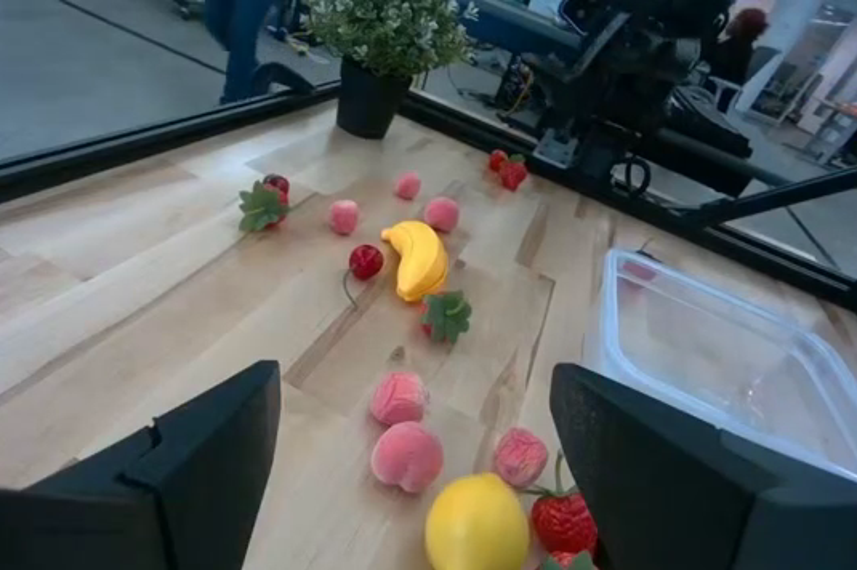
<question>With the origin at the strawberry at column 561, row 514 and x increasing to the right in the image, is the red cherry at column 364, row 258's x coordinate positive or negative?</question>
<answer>negative</answer>
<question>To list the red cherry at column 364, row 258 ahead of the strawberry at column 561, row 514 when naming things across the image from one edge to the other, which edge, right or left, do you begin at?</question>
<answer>left</answer>
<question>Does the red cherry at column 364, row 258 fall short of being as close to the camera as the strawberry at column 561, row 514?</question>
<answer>yes</answer>
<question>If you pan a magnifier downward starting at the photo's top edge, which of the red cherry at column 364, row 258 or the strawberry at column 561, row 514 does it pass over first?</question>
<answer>the red cherry</answer>
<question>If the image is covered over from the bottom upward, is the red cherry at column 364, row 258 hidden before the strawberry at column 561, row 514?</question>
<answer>no</answer>
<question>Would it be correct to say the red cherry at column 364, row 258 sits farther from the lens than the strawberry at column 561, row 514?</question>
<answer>yes</answer>
